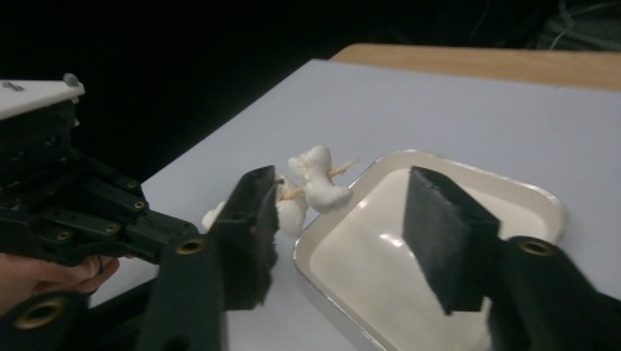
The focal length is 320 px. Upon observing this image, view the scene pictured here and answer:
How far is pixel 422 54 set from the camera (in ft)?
1.578

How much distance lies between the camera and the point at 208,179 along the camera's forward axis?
42.5cm

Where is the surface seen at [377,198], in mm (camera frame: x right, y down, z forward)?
(61, 20, 286)

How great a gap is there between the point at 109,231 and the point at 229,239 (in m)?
0.133

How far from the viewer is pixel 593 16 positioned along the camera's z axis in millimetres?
1335

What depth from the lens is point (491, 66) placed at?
15.45 inches

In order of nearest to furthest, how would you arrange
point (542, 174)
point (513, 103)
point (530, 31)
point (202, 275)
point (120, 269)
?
point (202, 275) < point (542, 174) < point (513, 103) < point (120, 269) < point (530, 31)

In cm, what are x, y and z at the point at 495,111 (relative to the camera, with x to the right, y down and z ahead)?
(18.1, -6.3, 30.7)

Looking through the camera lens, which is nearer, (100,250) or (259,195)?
(259,195)

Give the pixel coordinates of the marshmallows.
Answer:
[320, 179]

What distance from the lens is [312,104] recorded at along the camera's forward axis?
462mm

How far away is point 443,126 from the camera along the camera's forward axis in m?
0.321

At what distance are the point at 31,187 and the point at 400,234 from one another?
9.60 inches

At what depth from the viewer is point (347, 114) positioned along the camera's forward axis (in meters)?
0.407

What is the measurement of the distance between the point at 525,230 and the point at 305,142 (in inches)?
9.91

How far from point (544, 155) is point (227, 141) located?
1.278 ft

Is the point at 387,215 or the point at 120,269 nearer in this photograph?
the point at 387,215

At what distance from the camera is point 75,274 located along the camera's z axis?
179mm
